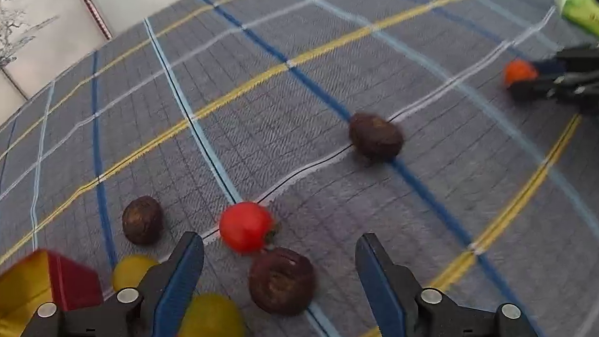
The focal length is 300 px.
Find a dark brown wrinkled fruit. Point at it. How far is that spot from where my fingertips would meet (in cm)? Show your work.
Where the fingertips would meet: at (277, 237), depth ≈ 13.1 cm
Dark brown wrinkled fruit: at (281, 279), depth ≈ 14.1 cm
Ahead = object depth - fingertip depth = 14.1 - 13.1 = 1.0 cm
Right of the fingertips ≈ 0.2 cm
Down from the fingertips ≈ 2.5 cm
Straight-line distance = √(ahead² + right² + down²) = √(1.0² + 0.2² + 2.5²) = 2.7 cm
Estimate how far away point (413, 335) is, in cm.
6.0
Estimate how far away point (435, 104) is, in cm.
21.1
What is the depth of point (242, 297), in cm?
16.0
